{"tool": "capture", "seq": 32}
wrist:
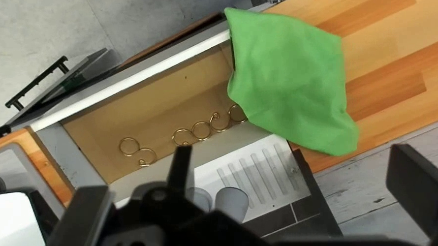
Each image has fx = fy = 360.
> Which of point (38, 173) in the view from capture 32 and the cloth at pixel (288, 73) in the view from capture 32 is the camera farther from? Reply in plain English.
Probably point (38, 173) in the view from capture 32.
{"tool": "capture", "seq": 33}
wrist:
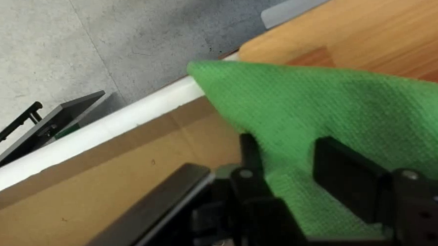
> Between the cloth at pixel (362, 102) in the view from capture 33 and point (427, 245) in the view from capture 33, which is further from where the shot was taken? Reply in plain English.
Looks like the cloth at pixel (362, 102) in the view from capture 33.
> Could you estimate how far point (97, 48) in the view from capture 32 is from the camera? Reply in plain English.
The depth is 108.8 centimeters.
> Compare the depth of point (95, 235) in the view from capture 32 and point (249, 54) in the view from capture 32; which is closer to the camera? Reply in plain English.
The nearer one is point (95, 235) in the view from capture 32.
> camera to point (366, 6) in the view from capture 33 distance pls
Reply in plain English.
Roughly 15.4 centimeters from the viewpoint.
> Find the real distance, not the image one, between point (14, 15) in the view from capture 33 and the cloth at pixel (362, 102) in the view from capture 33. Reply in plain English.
They're about 88.9 centimeters apart.
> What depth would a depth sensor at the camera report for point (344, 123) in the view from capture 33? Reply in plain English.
I'd say 15.0 centimeters.
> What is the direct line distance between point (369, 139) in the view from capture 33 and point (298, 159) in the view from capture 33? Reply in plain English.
I'd say 3.2 centimeters.
